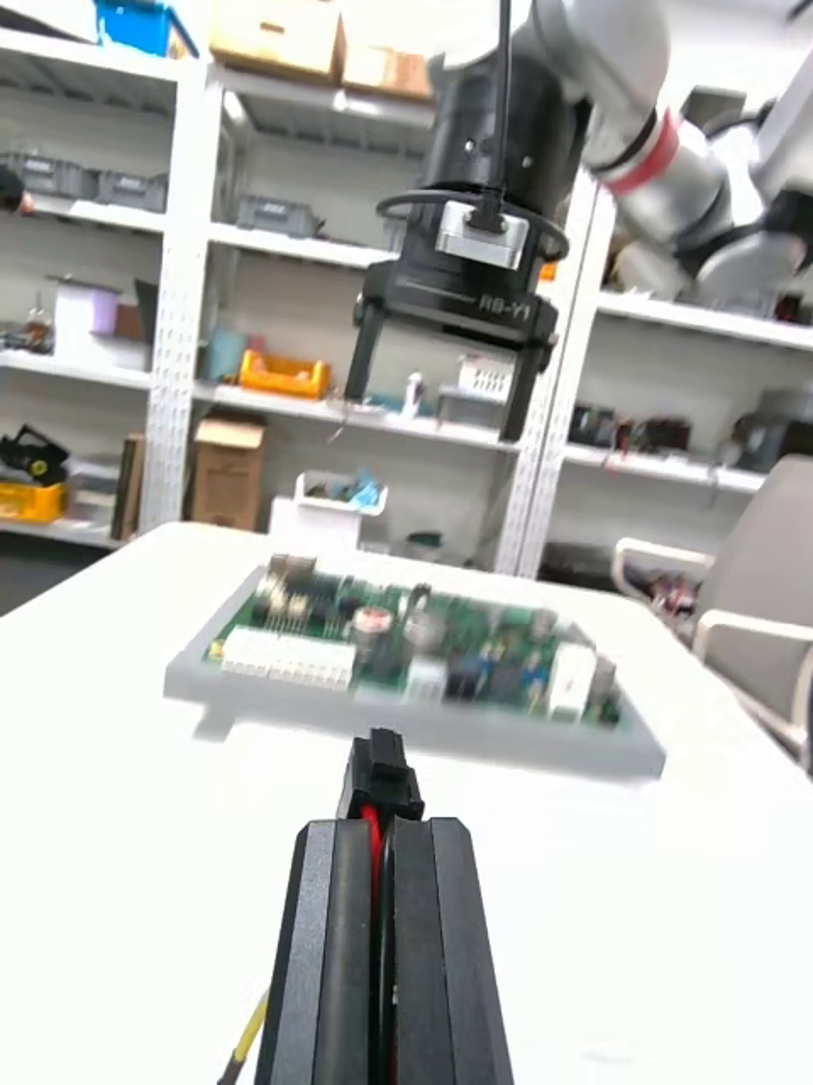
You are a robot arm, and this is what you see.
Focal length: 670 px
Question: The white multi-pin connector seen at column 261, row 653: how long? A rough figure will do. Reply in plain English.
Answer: The longest visible dimension of the white multi-pin connector seen at column 261, row 653 is 5cm.

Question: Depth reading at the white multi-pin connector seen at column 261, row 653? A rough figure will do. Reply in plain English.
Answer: The camera is separated from the white multi-pin connector seen at column 261, row 653 by 26cm.

